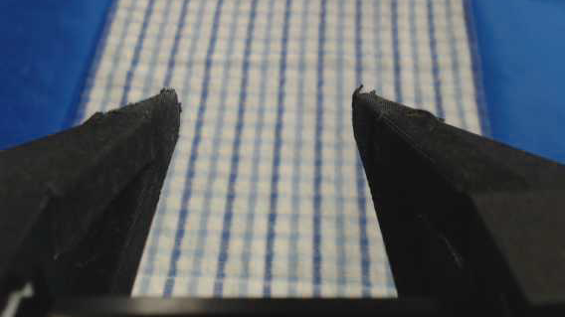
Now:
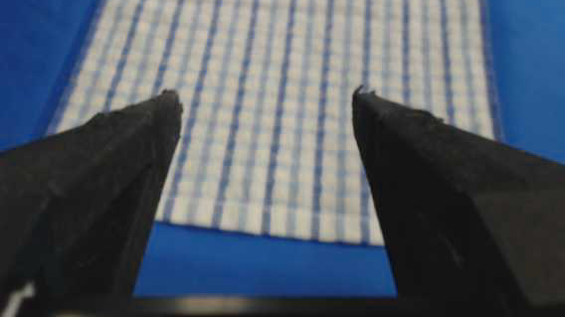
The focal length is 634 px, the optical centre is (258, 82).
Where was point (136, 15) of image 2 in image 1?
[127, 82]
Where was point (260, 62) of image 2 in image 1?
[253, 125]
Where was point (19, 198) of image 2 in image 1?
on the gripper
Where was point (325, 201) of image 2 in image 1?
[326, 269]
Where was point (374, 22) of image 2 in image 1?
[366, 75]
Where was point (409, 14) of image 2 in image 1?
[400, 64]
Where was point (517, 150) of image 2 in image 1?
on the gripper
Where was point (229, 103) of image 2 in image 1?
[224, 171]
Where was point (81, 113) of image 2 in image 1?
hidden
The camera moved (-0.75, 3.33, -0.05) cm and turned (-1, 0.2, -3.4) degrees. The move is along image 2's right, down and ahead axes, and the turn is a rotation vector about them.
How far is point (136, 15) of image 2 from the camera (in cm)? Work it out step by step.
In image 1: (127, 82)
Lens distortion: small
With the camera's turn undone = (127, 82) rotated by (1, -0.2, 3.4) degrees = (125, 63)
Shift in y = 63 - 15 = 48 px
Pixels from centre = 63 - 82 = -19 px
Depth = (focal length * move down - pixels from centre * move ahead) / shift = (634 * 3.33 - (-19) * (-0.05)) / 48 = (2111.22 - 0.95) / 48 = 2110.27 / 48 = 44.0 cm
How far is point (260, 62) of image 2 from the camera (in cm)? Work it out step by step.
In image 1: (253, 125)
Lens distortion: small
With the camera's turn undone = (253, 125) rotated by (1, -0.2, 3.4) degrees = (249, 113)
Shift in y = 113 - 62 = 51 px
Pixels from centre = 113 - 82 = 31 px
Depth = (focal length * move down - pixels from centre * move ahead) / shift = (634 * 3.33 - 31 * (-0.05)) / 51 = (2111.22 - (-1.55)) / 51 = 2112.77 / 51 = 41.4 cm
